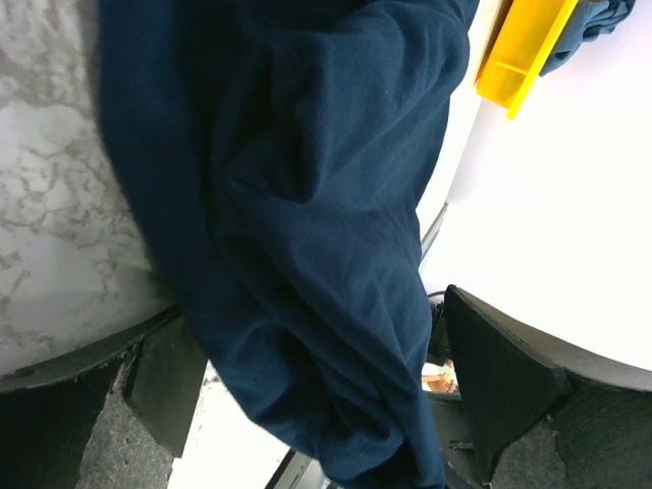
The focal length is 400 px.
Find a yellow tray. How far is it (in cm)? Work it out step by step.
Location: (531, 31)
Edge pixels: (498, 35), (545, 60)
Apparent span = √((545 − 498)² + (60 − 35)²) = 53 px
Physical span ≈ 6.5 cm
Distance = focal length × physical span / apparent span = 400 × 6.5 / 53 = 49.1 cm
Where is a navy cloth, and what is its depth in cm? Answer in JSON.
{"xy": [272, 129], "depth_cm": 10.0}
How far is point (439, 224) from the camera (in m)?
0.850
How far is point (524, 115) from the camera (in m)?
0.726
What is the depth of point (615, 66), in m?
0.627
